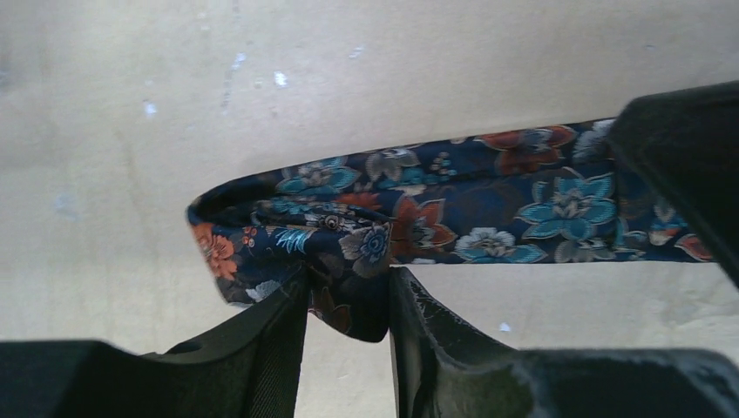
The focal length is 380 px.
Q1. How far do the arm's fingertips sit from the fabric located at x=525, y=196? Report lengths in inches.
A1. 3.0 inches

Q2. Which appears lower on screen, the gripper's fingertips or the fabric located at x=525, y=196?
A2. the gripper's fingertips

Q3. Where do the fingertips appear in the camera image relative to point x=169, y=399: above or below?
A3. above

